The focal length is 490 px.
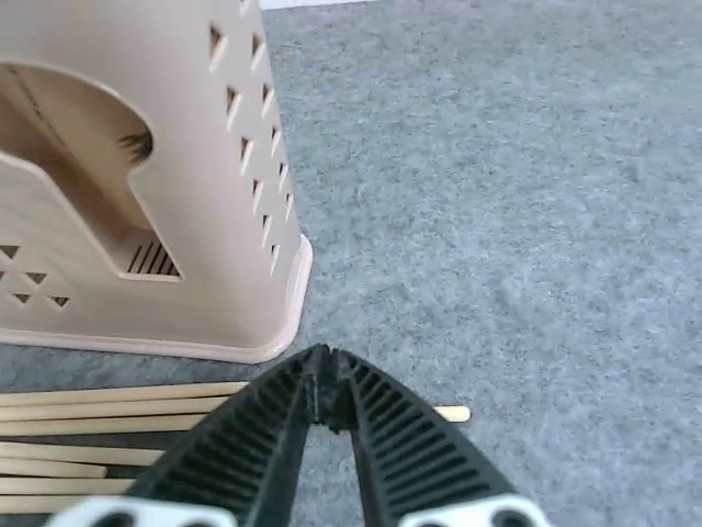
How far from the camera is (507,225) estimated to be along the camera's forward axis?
9.70 inches

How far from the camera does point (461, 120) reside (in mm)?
300

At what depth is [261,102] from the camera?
0.151 metres

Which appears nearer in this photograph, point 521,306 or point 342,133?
point 521,306

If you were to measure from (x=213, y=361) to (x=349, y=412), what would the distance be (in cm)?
11.7

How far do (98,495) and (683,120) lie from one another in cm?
34.8

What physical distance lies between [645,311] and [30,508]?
0.249 m

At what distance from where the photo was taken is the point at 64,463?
17.8 centimetres

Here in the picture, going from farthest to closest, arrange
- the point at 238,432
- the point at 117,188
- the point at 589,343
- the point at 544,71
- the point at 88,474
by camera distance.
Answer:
the point at 544,71
the point at 589,343
the point at 88,474
the point at 117,188
the point at 238,432

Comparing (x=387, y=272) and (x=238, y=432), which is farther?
(x=387, y=272)

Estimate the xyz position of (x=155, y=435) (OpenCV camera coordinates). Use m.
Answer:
(-0.078, 0.064, 0.186)

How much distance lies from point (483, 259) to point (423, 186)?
5.7 centimetres

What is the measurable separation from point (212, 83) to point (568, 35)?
32.4cm

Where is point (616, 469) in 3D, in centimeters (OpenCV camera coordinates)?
(8.9, 7.2, 17.5)

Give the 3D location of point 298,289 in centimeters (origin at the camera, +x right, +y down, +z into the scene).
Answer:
(-2.9, 1.1, 21.8)

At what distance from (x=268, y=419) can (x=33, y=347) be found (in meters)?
0.172

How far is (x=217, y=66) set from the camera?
118 millimetres

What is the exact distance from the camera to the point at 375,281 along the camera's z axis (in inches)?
8.97

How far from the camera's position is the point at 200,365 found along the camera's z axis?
20.6 centimetres

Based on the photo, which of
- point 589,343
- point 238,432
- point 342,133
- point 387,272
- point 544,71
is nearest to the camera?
point 238,432

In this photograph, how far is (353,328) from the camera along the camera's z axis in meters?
0.213

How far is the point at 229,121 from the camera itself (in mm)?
129

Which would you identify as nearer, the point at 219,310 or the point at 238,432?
the point at 238,432
